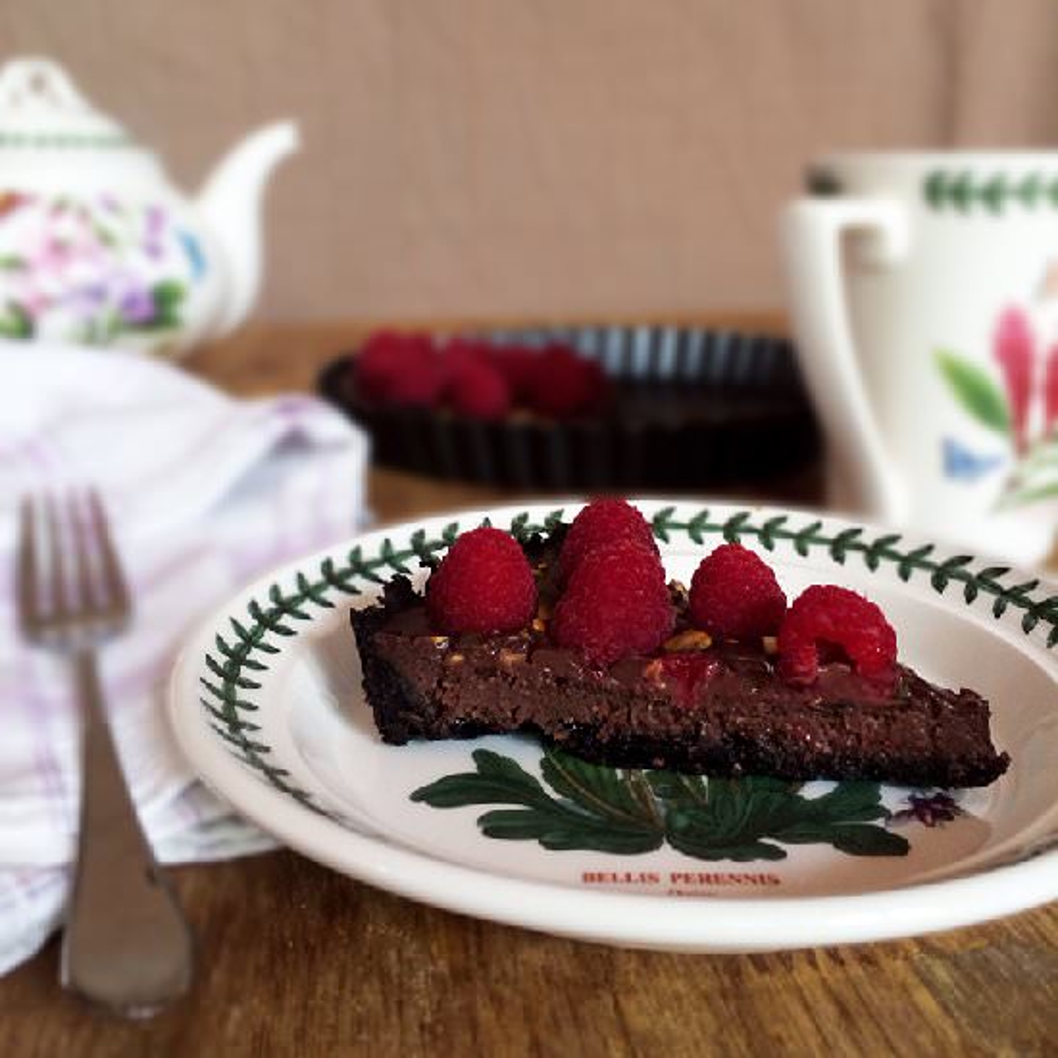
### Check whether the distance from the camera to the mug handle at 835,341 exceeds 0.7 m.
No.

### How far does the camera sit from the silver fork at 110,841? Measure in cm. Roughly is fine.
30 cm.

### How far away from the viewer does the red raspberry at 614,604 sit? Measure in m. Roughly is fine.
0.33 m.

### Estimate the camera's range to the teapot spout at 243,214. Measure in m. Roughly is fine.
0.63 m.

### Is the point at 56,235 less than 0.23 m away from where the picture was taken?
No.

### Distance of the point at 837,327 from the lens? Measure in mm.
460 mm.

